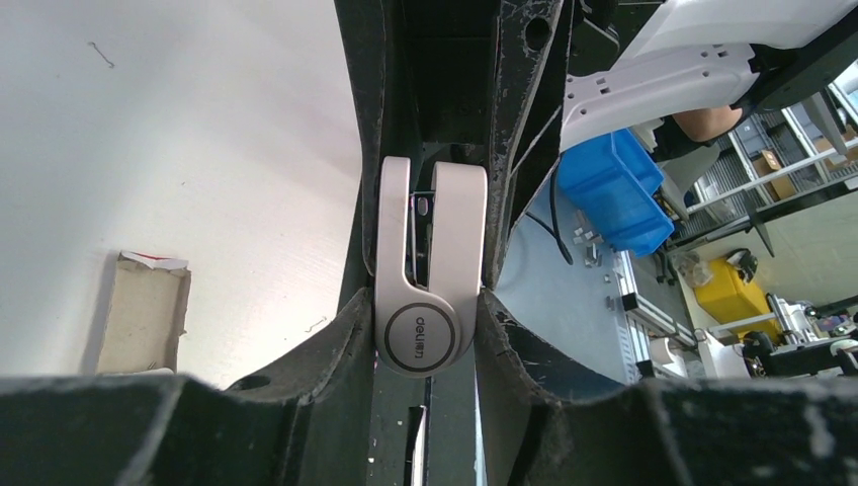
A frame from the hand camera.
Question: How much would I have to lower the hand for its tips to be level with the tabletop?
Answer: approximately 19.3 centimeters

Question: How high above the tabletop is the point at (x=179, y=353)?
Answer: approximately 0.0 centimeters

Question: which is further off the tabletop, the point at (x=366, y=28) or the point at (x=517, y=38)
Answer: the point at (x=517, y=38)

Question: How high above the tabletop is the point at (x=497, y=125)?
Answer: approximately 23.6 centimeters

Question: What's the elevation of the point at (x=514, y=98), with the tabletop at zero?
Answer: approximately 24.4 centimeters

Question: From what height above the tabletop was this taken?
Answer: approximately 29.5 centimeters

